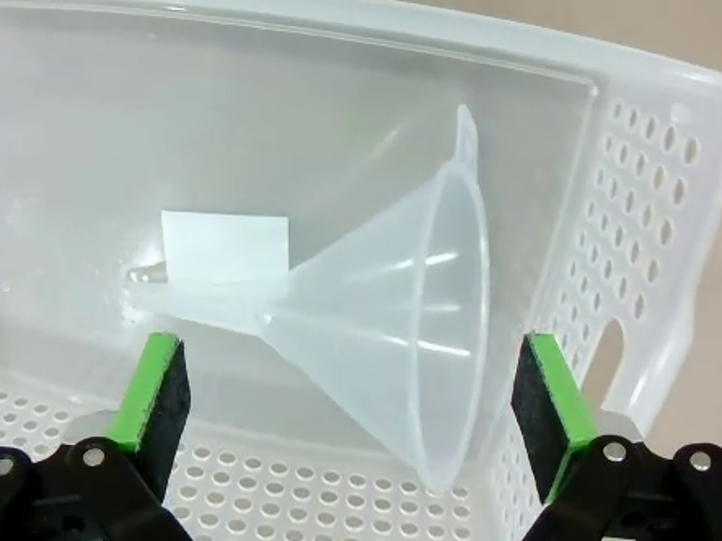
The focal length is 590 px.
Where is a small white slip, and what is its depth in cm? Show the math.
Pixel: (225, 243)
Opposite edges: (163, 248), (287, 248)
Size in pixels = 287 - 163 = 124 px
Physical size ≈ 5.1 cm
Depth = focal length · physical size / size in pixels = 590 · 5.1 / 124 = 24.3 cm
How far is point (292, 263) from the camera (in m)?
0.227
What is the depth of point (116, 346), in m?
0.249
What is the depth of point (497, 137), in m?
0.204
